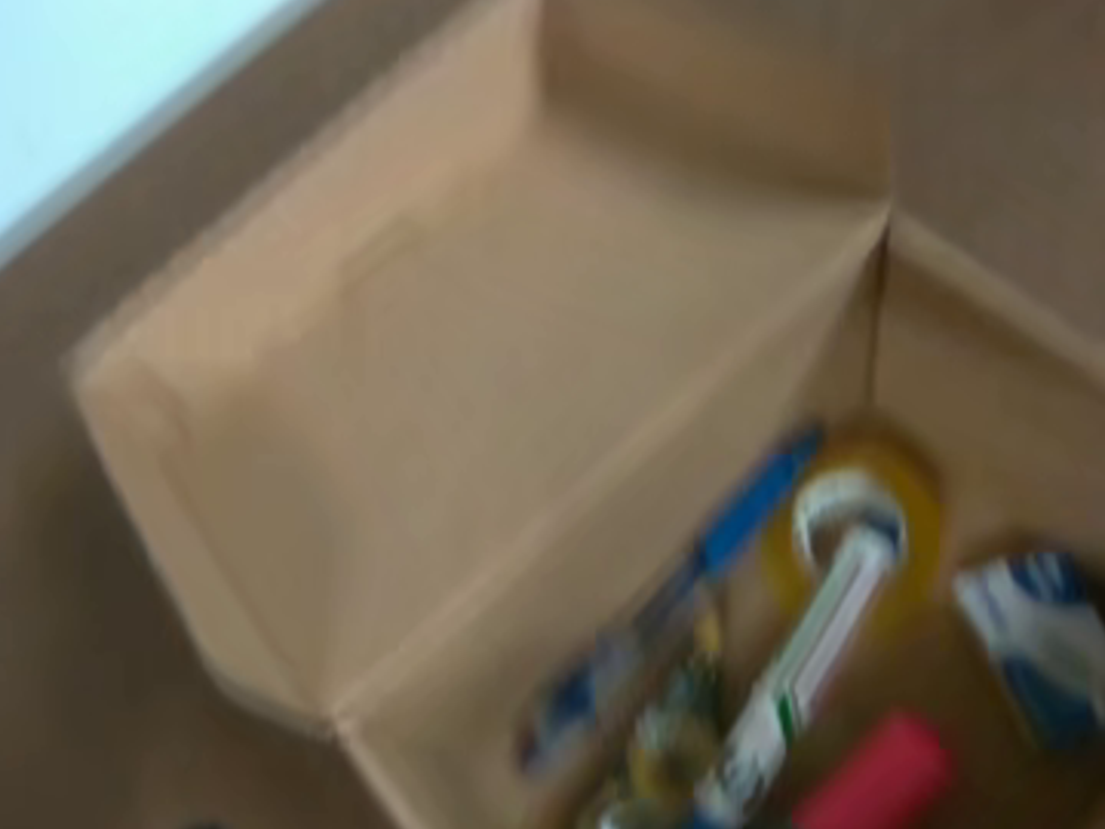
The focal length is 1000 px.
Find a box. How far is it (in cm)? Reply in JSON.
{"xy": [575, 271], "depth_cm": 28.6}
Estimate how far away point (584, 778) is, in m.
0.319
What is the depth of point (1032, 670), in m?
0.281
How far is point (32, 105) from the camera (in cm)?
46.4
